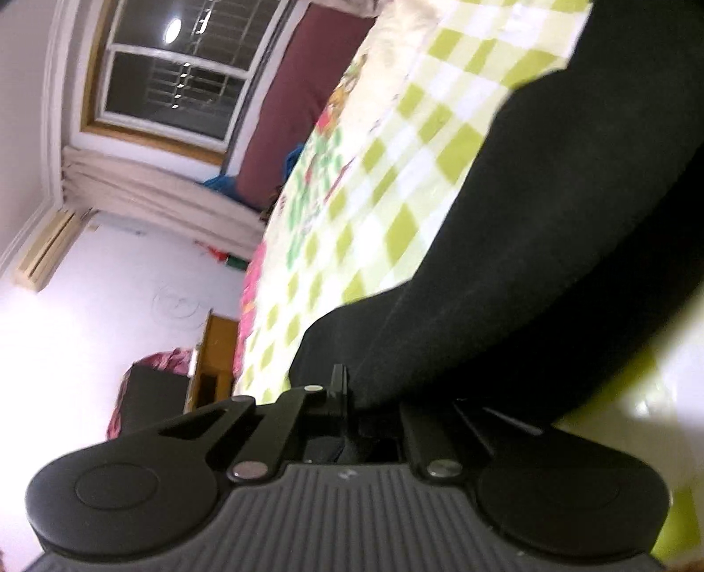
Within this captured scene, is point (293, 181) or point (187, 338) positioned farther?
point (187, 338)

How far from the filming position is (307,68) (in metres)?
1.615

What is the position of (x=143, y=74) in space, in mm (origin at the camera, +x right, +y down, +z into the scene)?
(-1488, -1546, 1665)

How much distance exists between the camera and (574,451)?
0.054m

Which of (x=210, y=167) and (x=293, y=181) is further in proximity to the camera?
(x=210, y=167)

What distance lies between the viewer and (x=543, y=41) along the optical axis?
195 mm

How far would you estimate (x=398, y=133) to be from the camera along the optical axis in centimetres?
43.7

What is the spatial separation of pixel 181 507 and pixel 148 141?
2.620 meters

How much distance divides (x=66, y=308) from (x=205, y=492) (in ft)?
7.995

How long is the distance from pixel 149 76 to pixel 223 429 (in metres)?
2.667

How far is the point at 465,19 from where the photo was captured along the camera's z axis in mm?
321

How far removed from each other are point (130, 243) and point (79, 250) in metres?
0.448

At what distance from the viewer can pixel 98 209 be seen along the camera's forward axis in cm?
206.2

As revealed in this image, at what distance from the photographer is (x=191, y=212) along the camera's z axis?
2.191 m

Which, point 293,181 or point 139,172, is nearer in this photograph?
point 293,181

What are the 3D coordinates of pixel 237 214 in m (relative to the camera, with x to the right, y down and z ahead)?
(-0.809, -0.514, 2.227)

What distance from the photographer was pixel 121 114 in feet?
5.985

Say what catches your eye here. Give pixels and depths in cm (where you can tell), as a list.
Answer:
- wooden cabinet (214, 356): 158.1 cm
- pants (550, 262)
